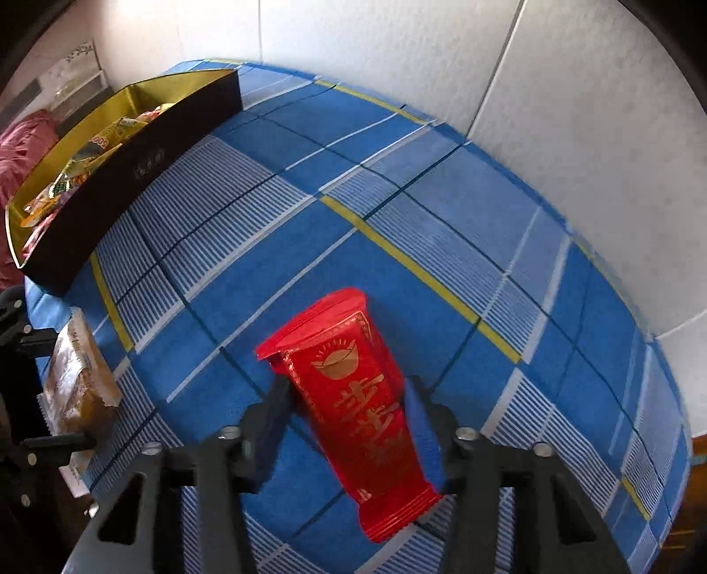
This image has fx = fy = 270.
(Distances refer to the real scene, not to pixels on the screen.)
Between the spot at pixel column 264, row 239 and the spot at pixel column 412, row 134, the distance is 17 centimeters.
The distance of the spot at pixel column 176, row 304 from the spot at pixel column 188, row 229 is about 6 centimeters.
Looking through the camera, the spot at pixel column 188, row 229 is about 16 centimeters away.
Of the spot at pixel column 264, row 239 and the spot at pixel column 176, row 304, the one farther from the camera is the spot at pixel column 264, row 239.
The camera's distance to the spot at pixel column 500, row 337 comes out to 15 centimeters.
Of the spot at pixel column 132, row 247 and the spot at pixel column 412, row 134, the more remote from the camera is the spot at pixel column 412, row 134.
Between the spot at pixel column 500, row 337 and the spot at pixel column 545, row 372, the distance is 4 centimeters.
